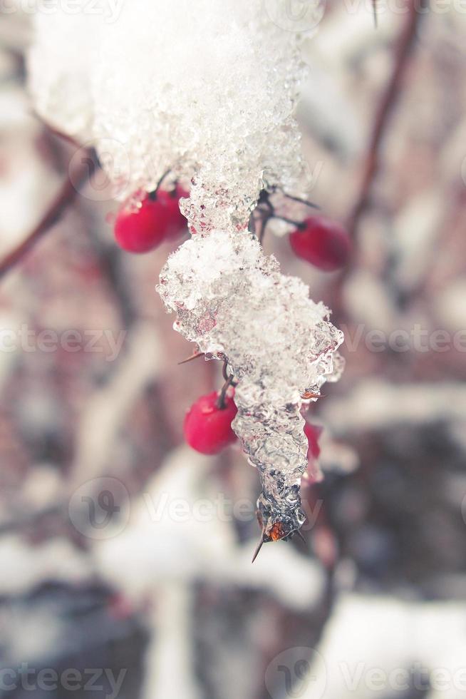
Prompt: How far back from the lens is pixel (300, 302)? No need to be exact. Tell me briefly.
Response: Looks like 3in.

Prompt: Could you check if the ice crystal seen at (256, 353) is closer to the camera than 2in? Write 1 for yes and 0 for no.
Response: 0

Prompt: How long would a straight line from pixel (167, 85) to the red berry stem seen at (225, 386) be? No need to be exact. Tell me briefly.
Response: 2in

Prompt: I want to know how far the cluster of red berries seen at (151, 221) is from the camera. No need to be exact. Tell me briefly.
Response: 4in.

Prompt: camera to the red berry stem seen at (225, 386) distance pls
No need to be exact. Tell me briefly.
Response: About 4in from the camera.

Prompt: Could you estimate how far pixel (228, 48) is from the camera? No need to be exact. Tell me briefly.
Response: Close to 4in.

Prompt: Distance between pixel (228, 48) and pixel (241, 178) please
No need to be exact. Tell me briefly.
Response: Looks like 1in.

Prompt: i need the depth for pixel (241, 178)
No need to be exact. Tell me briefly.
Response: Pixel (241, 178) sits about 3in away.

